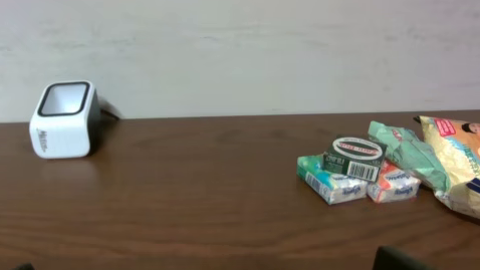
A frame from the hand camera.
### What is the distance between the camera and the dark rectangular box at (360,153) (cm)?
37.9 cm.

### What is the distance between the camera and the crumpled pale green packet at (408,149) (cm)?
38.5 cm.

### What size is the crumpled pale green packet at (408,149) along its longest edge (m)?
0.123 m.

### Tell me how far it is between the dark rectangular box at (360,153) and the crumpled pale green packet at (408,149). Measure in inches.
2.4 in.

